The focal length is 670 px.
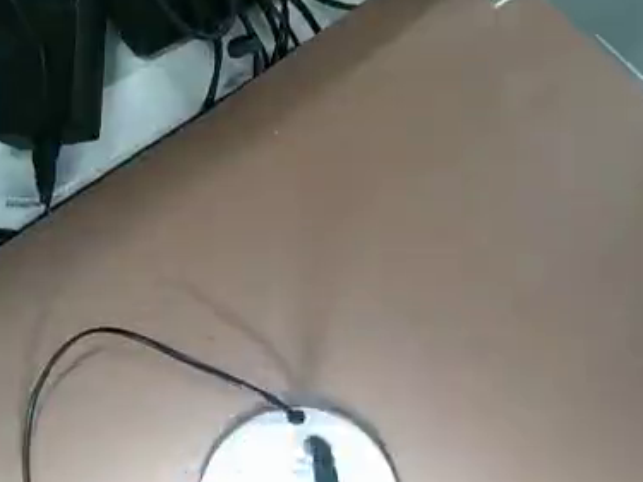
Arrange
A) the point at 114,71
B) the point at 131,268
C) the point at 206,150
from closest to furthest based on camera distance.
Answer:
the point at 131,268, the point at 206,150, the point at 114,71

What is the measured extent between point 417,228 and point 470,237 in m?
0.043

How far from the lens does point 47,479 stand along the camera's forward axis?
0.440 metres

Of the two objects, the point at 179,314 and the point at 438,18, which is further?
the point at 438,18

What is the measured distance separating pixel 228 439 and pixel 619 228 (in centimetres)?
35.8

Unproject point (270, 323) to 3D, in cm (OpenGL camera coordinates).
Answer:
(-3.9, -6.3, -49.9)

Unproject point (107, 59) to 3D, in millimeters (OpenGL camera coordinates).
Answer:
(-188, 158, -595)

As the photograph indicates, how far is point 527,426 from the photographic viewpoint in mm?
481

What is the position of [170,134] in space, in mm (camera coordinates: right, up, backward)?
(-128, 89, -571)

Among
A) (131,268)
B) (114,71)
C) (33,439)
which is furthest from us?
(114,71)

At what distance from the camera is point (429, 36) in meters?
0.616

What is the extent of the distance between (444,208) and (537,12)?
0.736 ft

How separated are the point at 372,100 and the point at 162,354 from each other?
279 millimetres

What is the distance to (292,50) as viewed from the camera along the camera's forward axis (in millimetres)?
603

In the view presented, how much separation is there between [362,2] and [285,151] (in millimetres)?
169

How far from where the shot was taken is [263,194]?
542 millimetres

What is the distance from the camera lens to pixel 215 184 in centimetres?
54.2

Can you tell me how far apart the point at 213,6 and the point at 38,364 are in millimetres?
326

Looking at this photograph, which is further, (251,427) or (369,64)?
(369,64)

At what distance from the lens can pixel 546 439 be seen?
1.568 ft

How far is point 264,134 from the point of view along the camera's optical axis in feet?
1.850

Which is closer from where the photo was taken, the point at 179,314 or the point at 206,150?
the point at 179,314

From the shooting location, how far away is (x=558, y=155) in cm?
57.7
